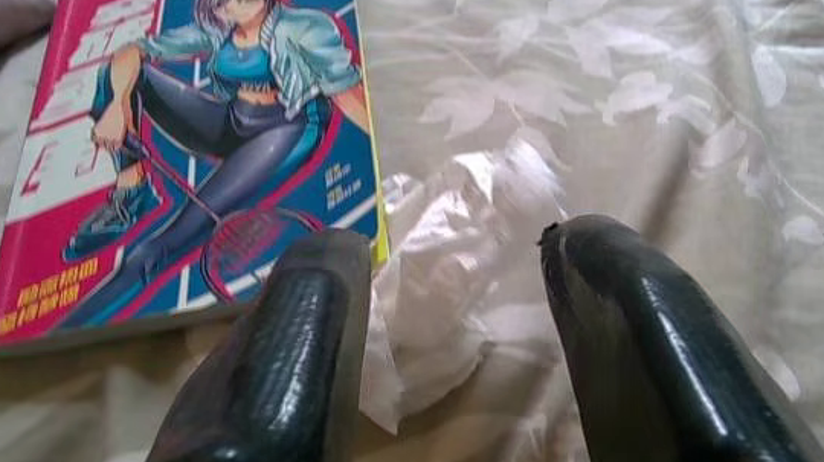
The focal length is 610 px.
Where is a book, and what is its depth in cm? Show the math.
Location: (197, 137)
Edge pixels: (18, 167), (367, 108)
Size in pixels = √((367 - 18)² + (167 - 108)²) = 354 px
Real size ≈ 14.8 cm
Depth = focal length · real size / size in pixels = 610 · 14.8 / 354 = 25.5 cm
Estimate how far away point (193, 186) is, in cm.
24.1
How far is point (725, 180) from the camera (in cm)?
24.0
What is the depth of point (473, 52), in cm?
28.9
